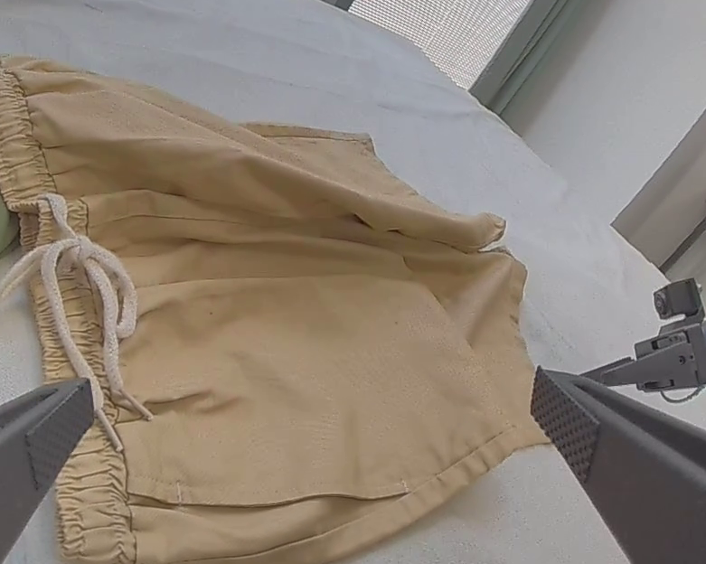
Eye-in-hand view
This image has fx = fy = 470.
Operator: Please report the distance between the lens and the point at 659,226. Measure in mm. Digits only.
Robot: 2235
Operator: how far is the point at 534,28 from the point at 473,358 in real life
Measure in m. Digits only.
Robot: 1.944
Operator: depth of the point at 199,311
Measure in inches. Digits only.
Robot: 10.4
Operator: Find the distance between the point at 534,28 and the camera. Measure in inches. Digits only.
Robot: 69.7
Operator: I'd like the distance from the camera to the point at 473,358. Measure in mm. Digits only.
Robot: 356
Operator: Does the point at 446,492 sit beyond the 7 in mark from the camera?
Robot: yes
